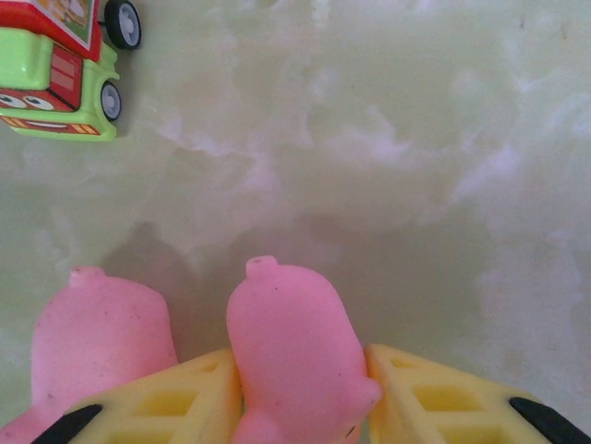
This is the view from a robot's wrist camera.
The distance between the lens and the table at (416, 138) is 4 inches.
The pink pig at (286, 314) has a depth from the camera of 3 inches.
Taking depth into account, the pink pig at (286, 314) and pixel (66, 394) are 2 inches apart.
The Euclidean distance from the table at (416, 138) to pixel (40, 228) measures 4 inches.
Of pixel (167, 171) and pixel (66, 394), the camera is closer to pixel (66, 394).
